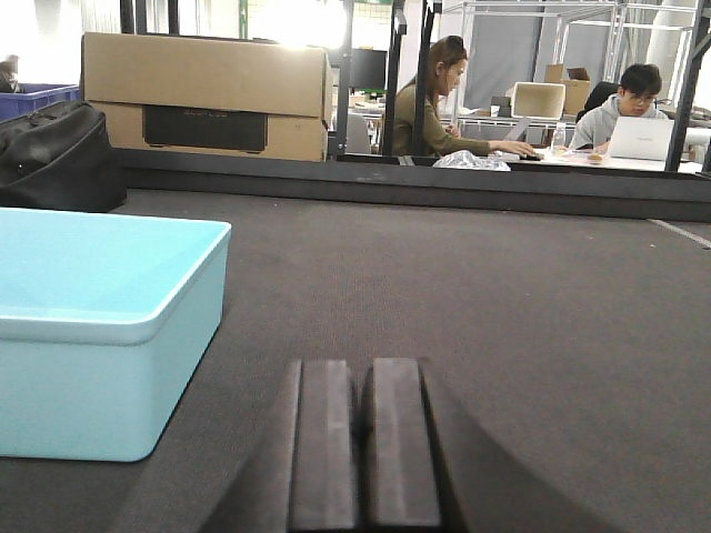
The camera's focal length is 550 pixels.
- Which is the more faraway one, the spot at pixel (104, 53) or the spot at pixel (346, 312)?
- The spot at pixel (104, 53).
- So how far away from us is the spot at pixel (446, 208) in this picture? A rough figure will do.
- 42in.
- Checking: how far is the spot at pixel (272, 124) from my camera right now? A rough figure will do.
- 43in.
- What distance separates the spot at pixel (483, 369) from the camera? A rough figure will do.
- 19in.
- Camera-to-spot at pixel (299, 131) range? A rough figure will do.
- 43in.
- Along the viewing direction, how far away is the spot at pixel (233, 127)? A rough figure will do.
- 43in.
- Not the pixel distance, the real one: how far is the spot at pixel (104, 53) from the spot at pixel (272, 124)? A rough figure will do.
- 13in.
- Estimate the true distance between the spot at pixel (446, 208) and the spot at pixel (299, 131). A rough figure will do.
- 13in.
